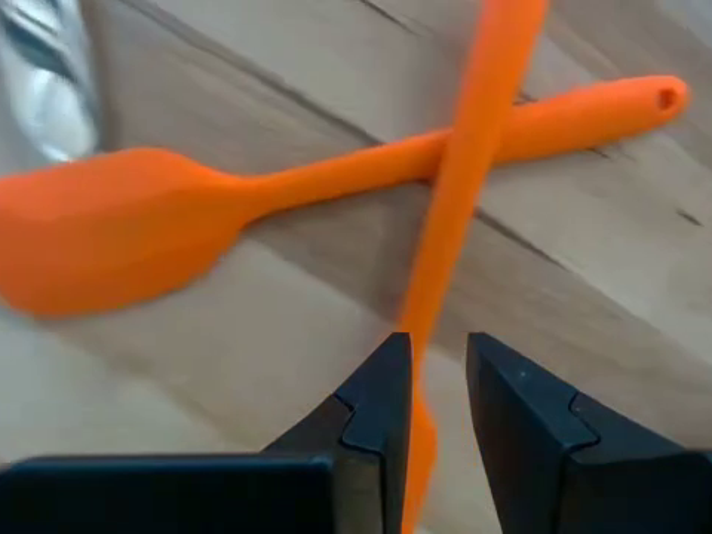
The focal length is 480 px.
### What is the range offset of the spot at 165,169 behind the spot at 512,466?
5.7 centimeters.

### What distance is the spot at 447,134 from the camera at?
13.7 centimeters.

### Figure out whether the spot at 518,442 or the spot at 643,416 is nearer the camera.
The spot at 518,442.

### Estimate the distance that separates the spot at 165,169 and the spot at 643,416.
17.3 centimeters.

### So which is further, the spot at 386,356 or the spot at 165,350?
The spot at 165,350.

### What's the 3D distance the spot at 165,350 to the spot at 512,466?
10.7 centimeters.

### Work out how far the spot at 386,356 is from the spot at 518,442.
2.8 centimeters.

